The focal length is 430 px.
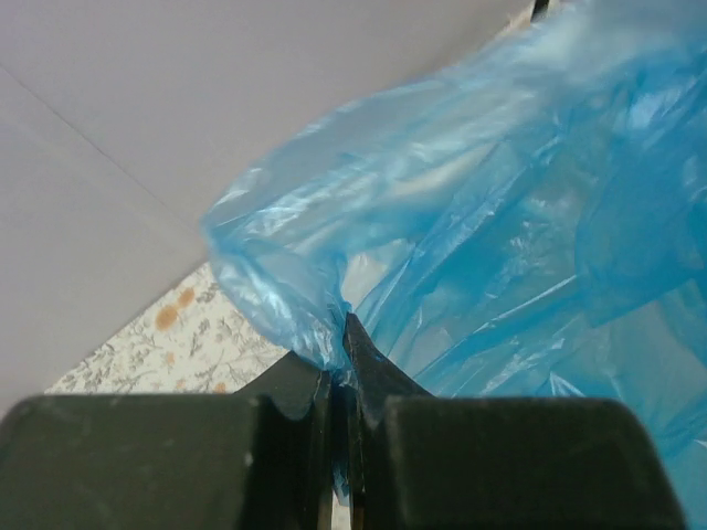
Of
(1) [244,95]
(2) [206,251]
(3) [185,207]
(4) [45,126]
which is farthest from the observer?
(2) [206,251]

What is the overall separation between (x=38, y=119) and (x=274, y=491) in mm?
529

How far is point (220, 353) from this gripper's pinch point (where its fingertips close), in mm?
436

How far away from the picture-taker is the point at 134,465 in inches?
1.21

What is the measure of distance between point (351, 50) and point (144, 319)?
0.474 m

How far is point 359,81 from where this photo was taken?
57.8 cm

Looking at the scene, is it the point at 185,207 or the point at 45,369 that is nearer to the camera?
the point at 185,207

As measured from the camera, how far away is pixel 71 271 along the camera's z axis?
555mm

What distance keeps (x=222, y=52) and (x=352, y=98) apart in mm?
185

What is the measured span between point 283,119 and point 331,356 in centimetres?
51.4

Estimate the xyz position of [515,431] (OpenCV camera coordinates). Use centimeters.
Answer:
(1.3, 1.2, 3.2)

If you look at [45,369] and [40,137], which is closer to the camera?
[40,137]

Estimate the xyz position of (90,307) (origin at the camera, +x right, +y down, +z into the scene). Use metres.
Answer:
(-0.358, 0.054, 0.603)

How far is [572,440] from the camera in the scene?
0.032 metres

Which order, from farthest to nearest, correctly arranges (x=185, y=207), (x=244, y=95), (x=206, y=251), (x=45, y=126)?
(x=206, y=251)
(x=185, y=207)
(x=244, y=95)
(x=45, y=126)

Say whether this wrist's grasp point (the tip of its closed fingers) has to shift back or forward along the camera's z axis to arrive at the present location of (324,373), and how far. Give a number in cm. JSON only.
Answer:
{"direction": "back", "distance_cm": 5.9}

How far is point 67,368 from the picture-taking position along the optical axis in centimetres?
65.4

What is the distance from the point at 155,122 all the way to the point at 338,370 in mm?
489

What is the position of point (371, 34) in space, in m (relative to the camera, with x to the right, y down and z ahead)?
(0.034, -0.297, 0.545)

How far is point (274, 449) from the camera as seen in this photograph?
0.037 metres

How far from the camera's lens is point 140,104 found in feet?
1.543

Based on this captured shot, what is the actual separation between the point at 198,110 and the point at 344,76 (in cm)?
19.2

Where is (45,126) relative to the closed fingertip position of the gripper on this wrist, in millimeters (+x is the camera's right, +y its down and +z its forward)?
(-307, -165, 292)

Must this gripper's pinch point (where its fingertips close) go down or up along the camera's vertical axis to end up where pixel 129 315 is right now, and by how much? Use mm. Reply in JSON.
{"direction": "down", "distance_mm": 51}

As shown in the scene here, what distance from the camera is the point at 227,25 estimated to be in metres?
0.463

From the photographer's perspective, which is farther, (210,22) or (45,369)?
(45,369)

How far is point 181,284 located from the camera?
2.086 ft
